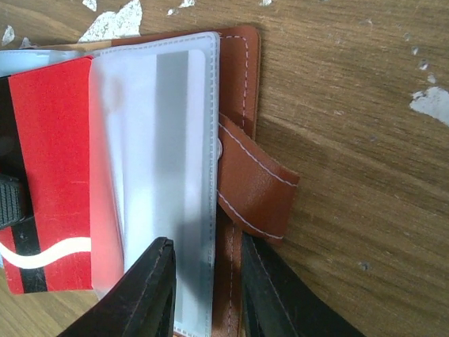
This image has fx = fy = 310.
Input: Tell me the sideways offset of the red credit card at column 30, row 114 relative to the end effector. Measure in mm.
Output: left 68
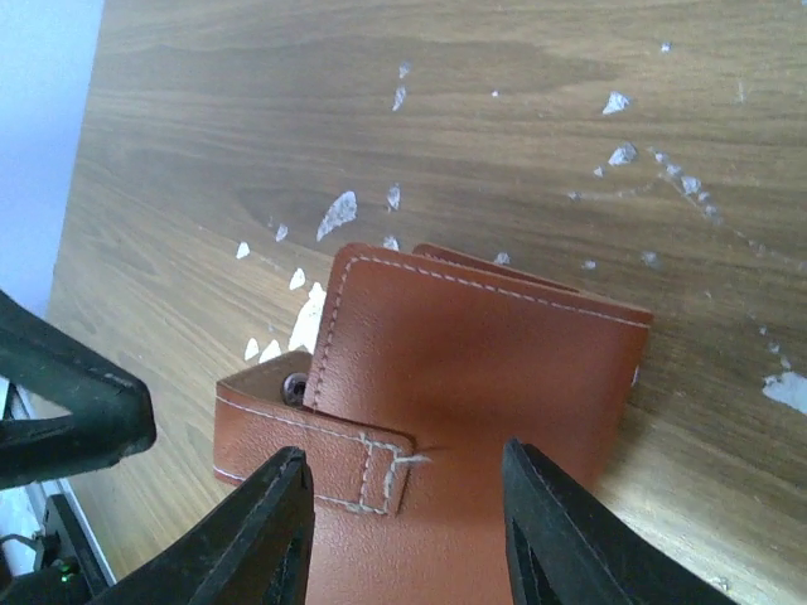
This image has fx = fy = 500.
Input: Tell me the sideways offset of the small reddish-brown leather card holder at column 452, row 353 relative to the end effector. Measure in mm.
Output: right 10
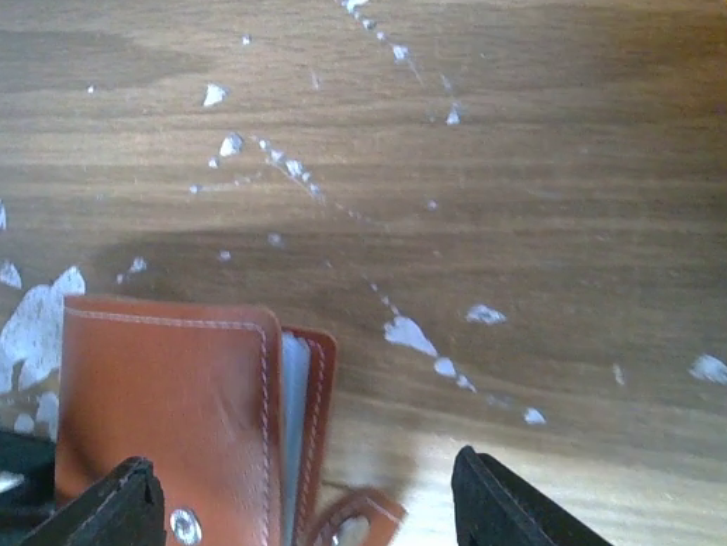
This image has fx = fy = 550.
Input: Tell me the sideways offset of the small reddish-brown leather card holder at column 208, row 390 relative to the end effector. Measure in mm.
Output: left 21
